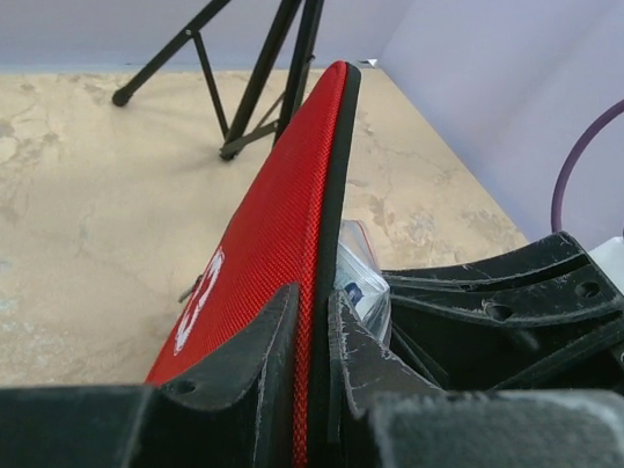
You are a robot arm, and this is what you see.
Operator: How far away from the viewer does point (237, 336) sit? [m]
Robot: 0.101 m.
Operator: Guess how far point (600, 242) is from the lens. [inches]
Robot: 28.3 in.
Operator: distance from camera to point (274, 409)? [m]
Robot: 0.087 m.
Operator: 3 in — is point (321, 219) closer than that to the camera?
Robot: No.
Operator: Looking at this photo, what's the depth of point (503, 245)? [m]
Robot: 0.746 m.
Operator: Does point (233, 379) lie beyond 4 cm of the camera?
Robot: Yes.
